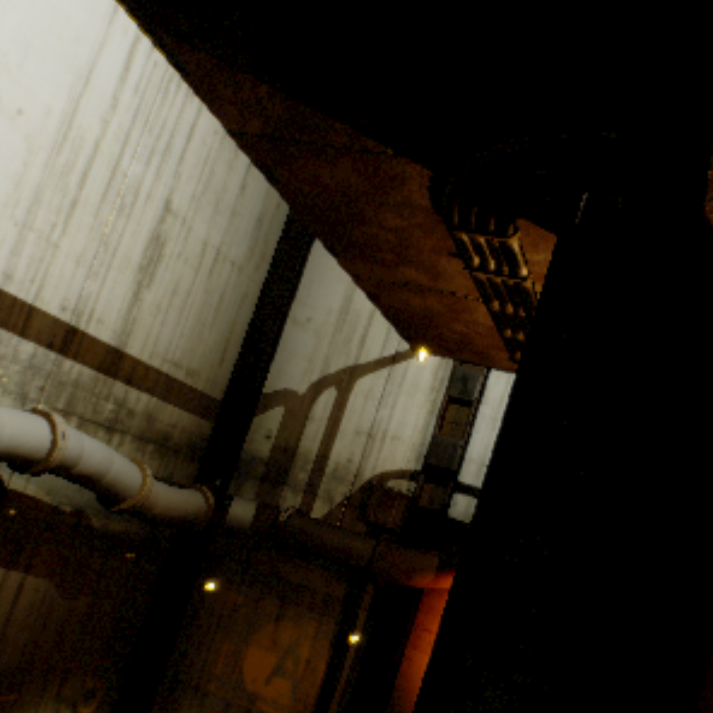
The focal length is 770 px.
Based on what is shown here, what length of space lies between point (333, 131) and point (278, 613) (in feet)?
27.2

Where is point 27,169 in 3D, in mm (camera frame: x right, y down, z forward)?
(-3258, -1809, 8220)

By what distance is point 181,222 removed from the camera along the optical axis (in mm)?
10463

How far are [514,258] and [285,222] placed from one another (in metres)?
8.23

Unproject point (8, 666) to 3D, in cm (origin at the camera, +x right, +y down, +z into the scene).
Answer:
(-412, 372, 911)

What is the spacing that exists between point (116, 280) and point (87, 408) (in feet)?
5.16

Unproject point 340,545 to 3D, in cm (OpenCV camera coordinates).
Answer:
(-19, 255, 1005)

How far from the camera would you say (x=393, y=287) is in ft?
21.1

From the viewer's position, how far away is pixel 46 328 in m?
8.78

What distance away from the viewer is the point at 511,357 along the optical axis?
7.22 meters

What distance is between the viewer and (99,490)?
8333mm

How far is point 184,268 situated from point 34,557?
162 inches

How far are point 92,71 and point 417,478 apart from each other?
6305 millimetres

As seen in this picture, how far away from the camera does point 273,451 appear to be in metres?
11.7

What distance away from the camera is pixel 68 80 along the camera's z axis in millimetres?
8486

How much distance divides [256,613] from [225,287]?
476cm

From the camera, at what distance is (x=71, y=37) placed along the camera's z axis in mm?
8421

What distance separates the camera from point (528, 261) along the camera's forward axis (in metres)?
4.98
